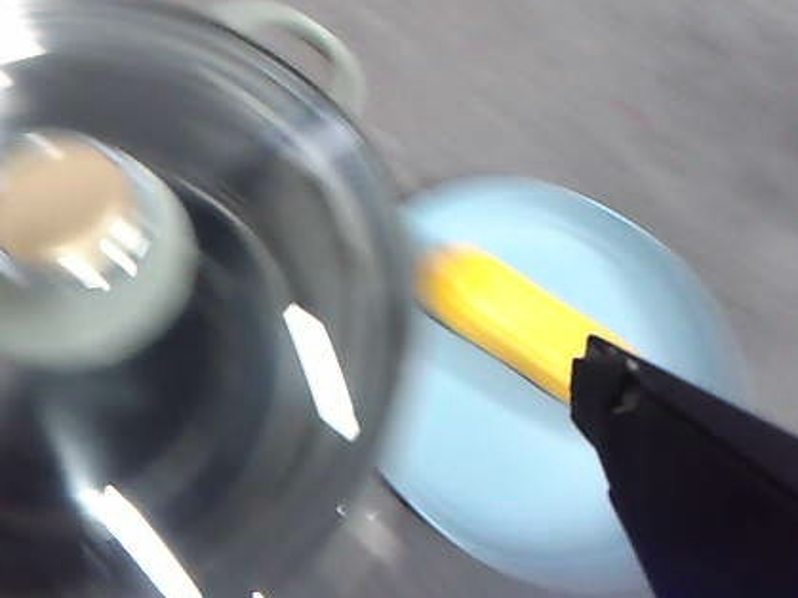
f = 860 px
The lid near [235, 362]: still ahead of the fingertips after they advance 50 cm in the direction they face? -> nope
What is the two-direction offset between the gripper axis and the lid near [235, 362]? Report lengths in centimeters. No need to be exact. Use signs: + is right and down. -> [-2, 12]
